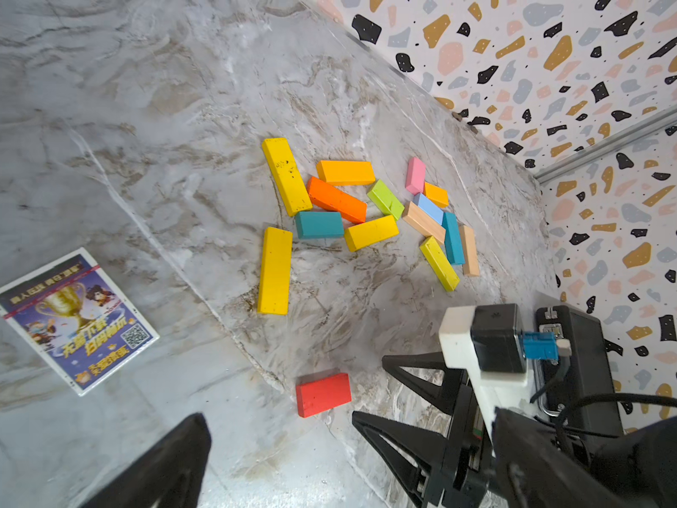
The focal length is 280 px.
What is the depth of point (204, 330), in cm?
27.6
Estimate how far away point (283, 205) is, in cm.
35.4
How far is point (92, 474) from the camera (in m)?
0.215
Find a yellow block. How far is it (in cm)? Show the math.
Pixel: (287, 177)
Opposite edges: (272, 138), (300, 211)
Size in the image = √((300 − 272)² + (211 − 138)²) = 78 px
True size ≈ 9.1 cm
Distance = focal length × true size / size in the image = 280 × 9.1 / 78 = 32.7 cm
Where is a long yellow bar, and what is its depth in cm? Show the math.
Pixel: (434, 255)
Opposite edges: (425, 240), (455, 288)
Size in the image = √((455 − 425)² + (288 − 240)²) = 57 px
True size ≈ 9.5 cm
Distance = focal length × true size / size in the image = 280 × 9.5 / 57 = 46.7 cm
